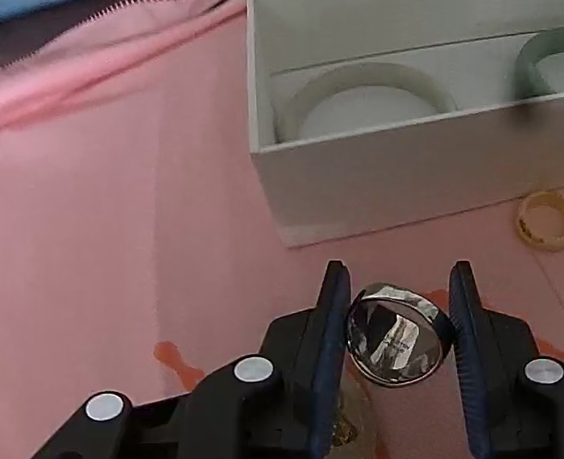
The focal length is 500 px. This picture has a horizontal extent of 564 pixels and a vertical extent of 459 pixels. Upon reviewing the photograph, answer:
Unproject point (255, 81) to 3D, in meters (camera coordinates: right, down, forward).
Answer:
(-0.009, -0.044, 0.147)

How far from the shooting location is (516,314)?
0.448 ft

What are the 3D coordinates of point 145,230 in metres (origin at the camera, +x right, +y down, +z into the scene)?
(-0.052, 0.001, 0.184)

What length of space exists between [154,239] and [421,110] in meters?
0.116

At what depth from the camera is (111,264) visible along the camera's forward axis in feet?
0.586

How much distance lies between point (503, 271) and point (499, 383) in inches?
3.12

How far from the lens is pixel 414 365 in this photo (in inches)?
4.20

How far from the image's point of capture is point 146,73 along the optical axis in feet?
0.778

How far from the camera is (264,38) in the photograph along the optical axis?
199 millimetres

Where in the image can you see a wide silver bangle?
(399, 334)

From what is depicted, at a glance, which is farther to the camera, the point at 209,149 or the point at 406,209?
the point at 209,149

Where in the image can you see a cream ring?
[548,221]

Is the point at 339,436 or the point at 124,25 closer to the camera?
the point at 339,436

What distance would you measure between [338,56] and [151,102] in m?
0.091

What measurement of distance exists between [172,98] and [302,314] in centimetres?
15.2

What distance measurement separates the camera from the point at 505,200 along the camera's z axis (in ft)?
0.518

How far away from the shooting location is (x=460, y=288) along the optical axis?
0.344ft

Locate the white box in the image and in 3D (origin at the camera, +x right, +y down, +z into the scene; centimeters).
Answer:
[479,152], at (5.8, -2.2, 13.6)

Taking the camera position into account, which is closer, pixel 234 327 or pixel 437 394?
pixel 437 394

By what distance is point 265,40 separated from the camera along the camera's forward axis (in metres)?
0.200

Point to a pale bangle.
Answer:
[367,96]
